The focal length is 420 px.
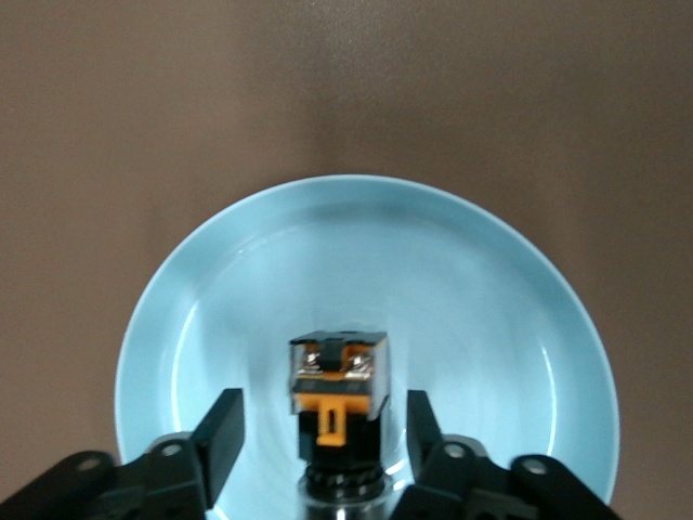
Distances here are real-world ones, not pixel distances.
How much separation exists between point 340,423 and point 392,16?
147 mm

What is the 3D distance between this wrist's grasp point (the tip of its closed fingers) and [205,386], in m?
0.05

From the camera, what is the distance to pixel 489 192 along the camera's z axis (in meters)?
0.16

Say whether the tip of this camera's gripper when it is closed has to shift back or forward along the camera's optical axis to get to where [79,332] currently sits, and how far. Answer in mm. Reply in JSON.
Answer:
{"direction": "forward", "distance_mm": 23}

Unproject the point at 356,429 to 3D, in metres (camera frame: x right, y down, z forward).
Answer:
(0.002, 0.052, 0.133)

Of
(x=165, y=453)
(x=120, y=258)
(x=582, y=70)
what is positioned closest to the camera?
(x=165, y=453)

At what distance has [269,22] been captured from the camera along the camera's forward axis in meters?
0.16

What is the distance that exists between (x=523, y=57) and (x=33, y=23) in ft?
0.66

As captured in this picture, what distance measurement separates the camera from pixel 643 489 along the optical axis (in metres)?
0.16

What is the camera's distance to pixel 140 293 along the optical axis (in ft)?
0.60

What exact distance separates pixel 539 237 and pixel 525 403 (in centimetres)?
6.3

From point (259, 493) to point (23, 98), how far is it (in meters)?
0.20

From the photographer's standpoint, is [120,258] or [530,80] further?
[120,258]

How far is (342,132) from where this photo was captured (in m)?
0.16

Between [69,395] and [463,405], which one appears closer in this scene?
[463,405]

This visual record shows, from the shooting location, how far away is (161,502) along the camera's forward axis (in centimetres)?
8.6

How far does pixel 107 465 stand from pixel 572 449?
15.3 centimetres

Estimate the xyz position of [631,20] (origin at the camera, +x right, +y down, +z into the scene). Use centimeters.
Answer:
(9.9, -8.6, 14.7)

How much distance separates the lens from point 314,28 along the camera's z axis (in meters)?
0.16

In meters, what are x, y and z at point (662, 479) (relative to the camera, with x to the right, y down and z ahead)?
(0.120, 0.082, 0.160)

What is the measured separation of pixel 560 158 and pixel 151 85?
0.17 metres

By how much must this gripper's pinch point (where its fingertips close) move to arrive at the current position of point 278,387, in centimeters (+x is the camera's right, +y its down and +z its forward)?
(-1.9, -1.2, 0.6)

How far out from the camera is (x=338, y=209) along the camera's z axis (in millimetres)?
156

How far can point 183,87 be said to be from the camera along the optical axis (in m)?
0.17

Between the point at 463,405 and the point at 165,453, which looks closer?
the point at 165,453

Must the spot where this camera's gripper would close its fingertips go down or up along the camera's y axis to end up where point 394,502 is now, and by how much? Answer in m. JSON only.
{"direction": "down", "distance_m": 0.020}

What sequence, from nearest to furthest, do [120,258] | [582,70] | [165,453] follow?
[165,453] < [582,70] < [120,258]
